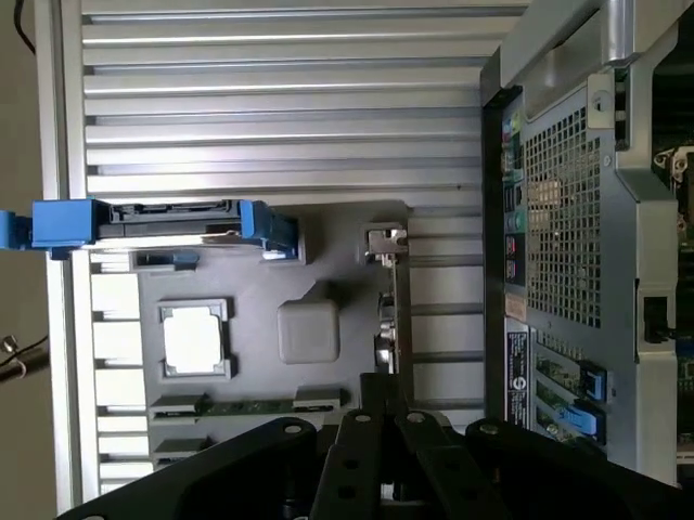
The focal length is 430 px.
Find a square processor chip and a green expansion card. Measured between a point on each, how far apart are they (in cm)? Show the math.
Square processor chip: at (196, 339), depth ≈ 32.6 cm
Green expansion card: at (393, 314), depth ≈ 26.6 cm
Offset in the image plane ≈ 14.6 cm
Depth offset = 32.6 - 26.6 = 6.0 cm
Distance = sqrt(offset in the image plane^2 + depth offset^2) = sqrt(14.6^2 + 6.0^2) = 15.8 cm
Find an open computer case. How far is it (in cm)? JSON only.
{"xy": [553, 217], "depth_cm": 24.8}
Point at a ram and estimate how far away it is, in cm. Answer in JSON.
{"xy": [255, 406], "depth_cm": 32.8}
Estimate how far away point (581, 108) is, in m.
0.21
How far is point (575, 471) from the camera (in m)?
0.09
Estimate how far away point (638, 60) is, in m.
0.19
